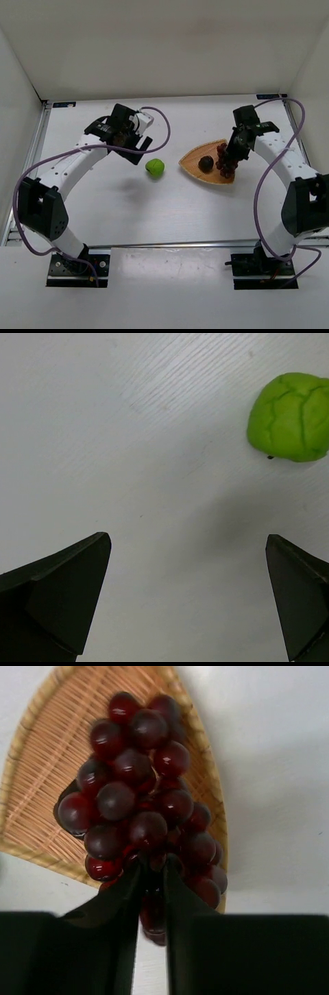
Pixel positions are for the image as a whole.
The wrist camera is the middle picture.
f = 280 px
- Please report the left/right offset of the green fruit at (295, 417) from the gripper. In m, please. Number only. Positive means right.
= 0.074
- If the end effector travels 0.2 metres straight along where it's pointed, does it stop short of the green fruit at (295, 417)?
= No.
